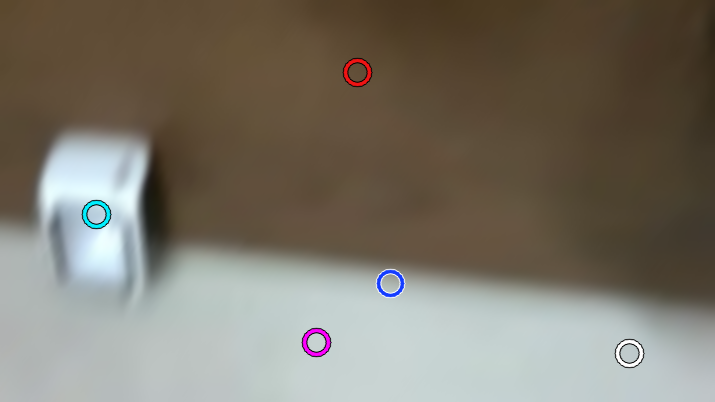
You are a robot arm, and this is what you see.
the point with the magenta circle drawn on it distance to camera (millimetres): 616
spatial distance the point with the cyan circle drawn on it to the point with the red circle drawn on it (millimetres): 236
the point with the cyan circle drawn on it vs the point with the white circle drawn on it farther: point with the white circle drawn on it
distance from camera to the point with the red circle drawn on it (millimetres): 509
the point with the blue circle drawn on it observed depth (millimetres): 664
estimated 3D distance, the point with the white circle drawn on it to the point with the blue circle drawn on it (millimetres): 204
